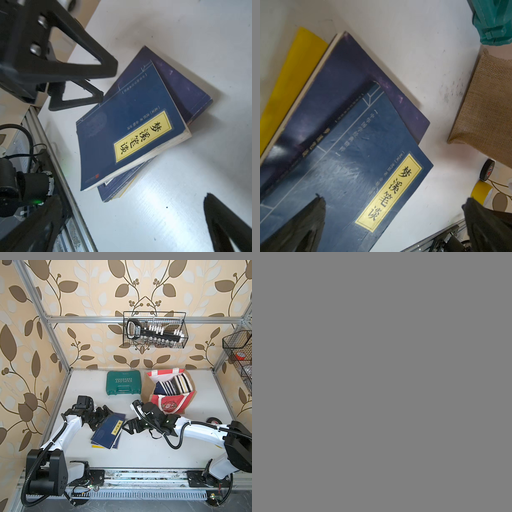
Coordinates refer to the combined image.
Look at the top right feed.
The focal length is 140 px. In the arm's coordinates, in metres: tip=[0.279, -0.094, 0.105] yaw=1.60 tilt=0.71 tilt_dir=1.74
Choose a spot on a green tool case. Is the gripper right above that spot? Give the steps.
Green tool case: pixel (500, 21)
Spot straight below the gripper: (357, 164)
Gap right in the picture ~ 0.230 m
Gap up in the picture ~ 0.138 m
Picture right, in the arm's axes = (cos(yaw), sin(yaw)) = (cos(1.60), sin(1.60)) = (-0.029, 1.000)
Picture up, in the arm's axes = (-sin(yaw), cos(yaw)) = (-1.000, -0.029)
Move = gap right * picture right + gap up * picture up = 0.230 * (-0.029, 1.000) + 0.138 * (-1.000, -0.029) = (-0.145, 0.226) m
New position = tip + move = (0.279, -0.094) + (-0.145, 0.226) = (0.134, 0.132) m
Length of the move = sqrt((-0.145)**2 + 0.226**2) = 0.269 m
Lined up (within 0.02 m)? 0.269 >= 0.02, so no
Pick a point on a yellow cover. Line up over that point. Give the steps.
Yellow cover: pixel (281, 104)
Spot straight below the gripper: (357, 164)
Gap right in the picture ~ -0.043 m
Gap up in the picture ~ 0.058 m
Picture right, in the arm's axes = (cos(yaw), sin(yaw)) = (cos(1.60), sin(1.60)) = (-0.029, 1.000)
Picture up, in the arm's axes = (-sin(yaw), cos(yaw)) = (-1.000, -0.029)
Move = gap right * picture right + gap up * picture up = -0.043 * (-0.029, 1.000) + 0.058 * (-1.000, -0.029) = (-0.057, -0.045) m
New position = tip + move = (0.279, -0.094) + (-0.057, -0.045) = (0.222, -0.139) m
Length of the move = sqrt((-0.057)**2 + (-0.045)**2) = 0.073 m
Lined up before the move (within 0.02 m)? 0.073 >= 0.02, so no
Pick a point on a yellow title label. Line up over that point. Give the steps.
Yellow title label: pixel (389, 193)
Spot straight below the gripper: (357, 164)
Gap right in the picture ~ 0.031 m
Gap up in the picture ~ -0.047 m
Picture right, in the arm's axes = (cos(yaw), sin(yaw)) = (cos(1.60), sin(1.60)) = (-0.029, 1.000)
Picture up, in the arm's axes = (-sin(yaw), cos(yaw)) = (-1.000, -0.029)
Move = gap right * picture right + gap up * picture up = 0.031 * (-0.029, 1.000) + (-0.047) * (-1.000, -0.029) = (0.046, 0.032) m
New position = tip + move = (0.279, -0.094) + (0.046, 0.032) = (0.325, -0.062) m
Length of the move = sqrt(0.046**2 + 0.032**2) = 0.056 m
Lined up before the move (within 0.02 m)? 0.056 >= 0.02, so no
